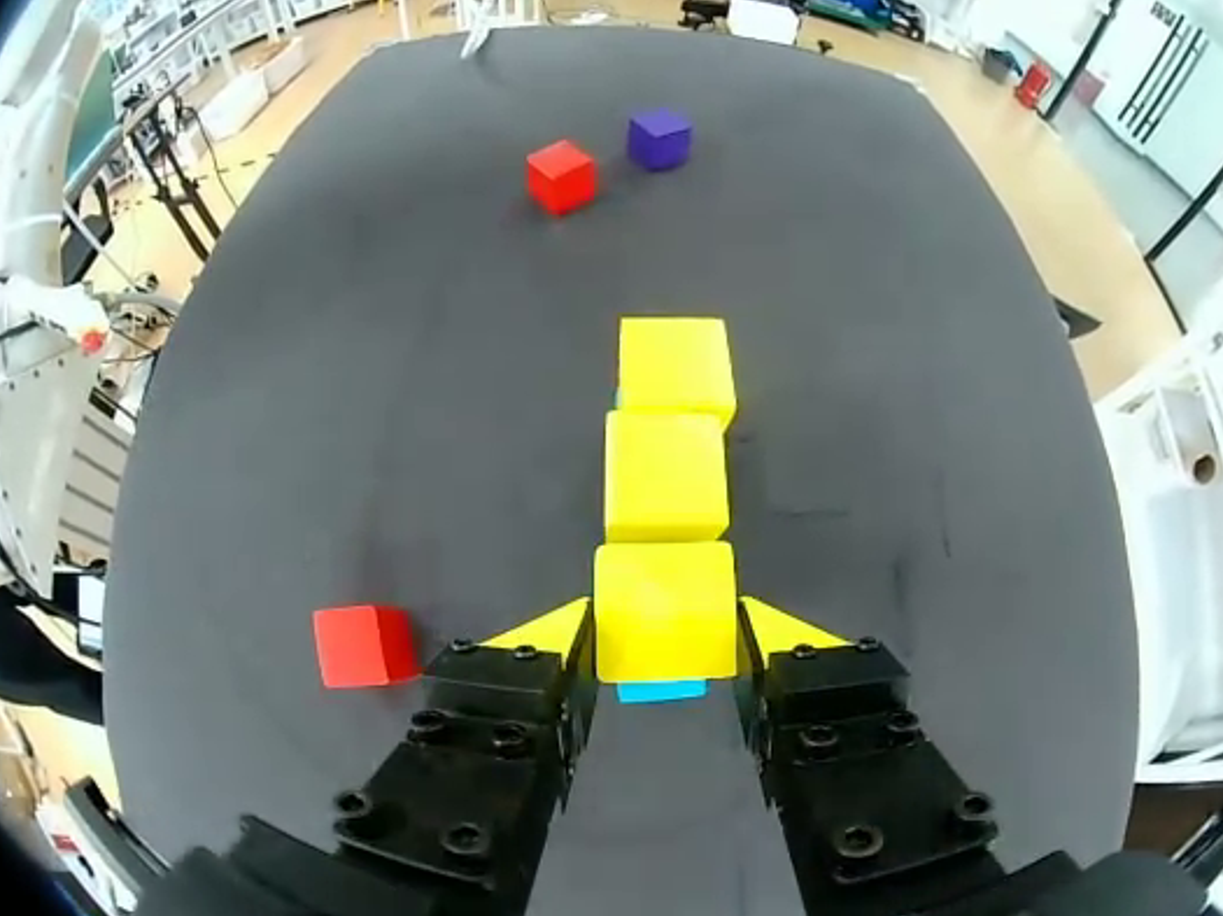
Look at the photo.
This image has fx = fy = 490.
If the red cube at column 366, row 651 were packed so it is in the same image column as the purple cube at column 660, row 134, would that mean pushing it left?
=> no
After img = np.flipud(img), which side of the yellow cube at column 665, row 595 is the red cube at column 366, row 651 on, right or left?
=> left
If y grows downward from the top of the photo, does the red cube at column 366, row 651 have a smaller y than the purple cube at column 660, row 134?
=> no
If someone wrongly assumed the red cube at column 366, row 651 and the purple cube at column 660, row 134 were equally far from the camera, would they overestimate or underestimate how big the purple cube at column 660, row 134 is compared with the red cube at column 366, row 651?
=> underestimate
